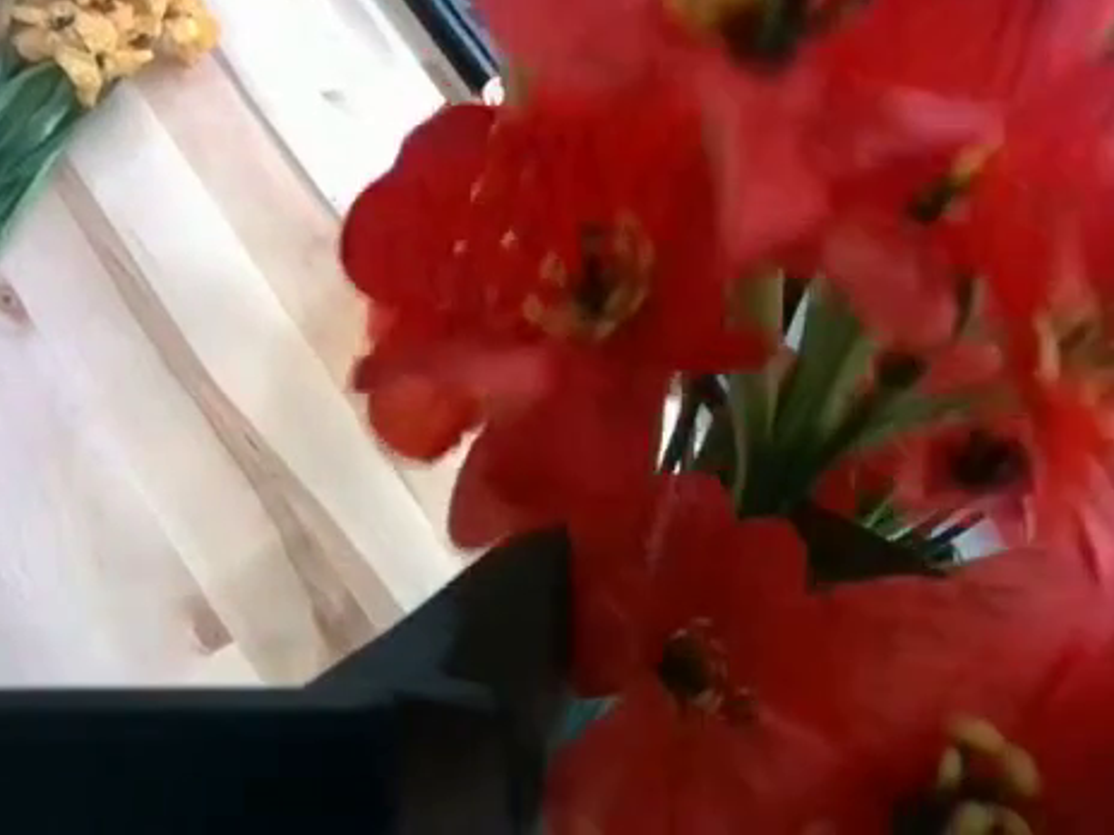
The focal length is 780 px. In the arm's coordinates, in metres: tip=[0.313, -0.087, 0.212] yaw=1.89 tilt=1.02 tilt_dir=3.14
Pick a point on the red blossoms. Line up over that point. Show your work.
Red blossoms: at (894, 284)
Where the gripper would land: (694, 528)
Error right in the picture ≈ -0.005 m (measured in the arm's xy plane; from this camera angle, the point appears right of the landing spot)
Error up in the picture ≈ 0.008 m
Picture right, in the arm's axes = (cos(yaw), sin(yaw)) = (cos(1.89), sin(1.89)) = (-0.314, 0.949)
Picture up, in the arm's axes = (-sin(yaw), cos(yaw)) = (-0.949, -0.314)
Move = error right * picture right + error up * picture up = -0.005 * (-0.314, 0.949) + 0.008 * (-0.949, -0.314) = (-0.006, -0.007) m
Target = tip + move = (0.313, -0.087) + (-0.006, -0.007) = (0.307, -0.094) m
Length of the move = sqrt((-0.006)^2 + (-0.007)^2) = 0.009 m
Lined up already (within 0.02 m)? 0.009 < 0.02, so yes
